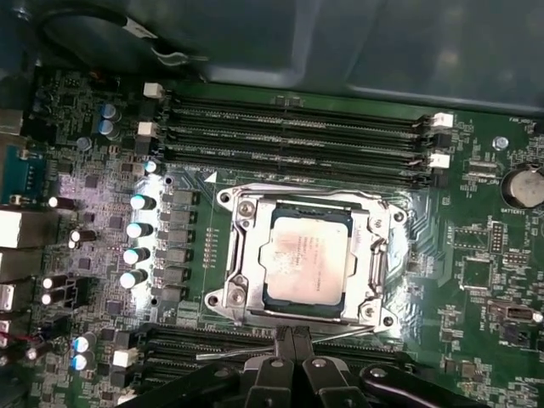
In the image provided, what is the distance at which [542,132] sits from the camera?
185mm

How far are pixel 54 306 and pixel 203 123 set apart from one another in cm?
12.9

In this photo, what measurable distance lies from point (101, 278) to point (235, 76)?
133mm

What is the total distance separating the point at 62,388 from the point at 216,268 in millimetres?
107

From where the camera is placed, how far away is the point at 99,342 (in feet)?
0.60

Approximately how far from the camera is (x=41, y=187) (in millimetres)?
186

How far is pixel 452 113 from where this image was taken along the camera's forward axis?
0.610 feet

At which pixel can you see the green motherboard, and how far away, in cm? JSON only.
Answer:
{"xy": [476, 281], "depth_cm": 18.2}

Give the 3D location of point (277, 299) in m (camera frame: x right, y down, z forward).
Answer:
(0.003, 0.048, 0.177)

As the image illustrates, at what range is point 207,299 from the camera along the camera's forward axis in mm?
181

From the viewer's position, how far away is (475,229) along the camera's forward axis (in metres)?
0.18

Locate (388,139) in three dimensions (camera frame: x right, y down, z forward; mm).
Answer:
(63, -37, 182)

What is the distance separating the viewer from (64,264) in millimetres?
185

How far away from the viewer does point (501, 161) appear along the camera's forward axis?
0.18 metres

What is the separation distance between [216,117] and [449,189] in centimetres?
13.4

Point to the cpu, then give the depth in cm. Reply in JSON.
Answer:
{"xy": [308, 256], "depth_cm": 17.5}
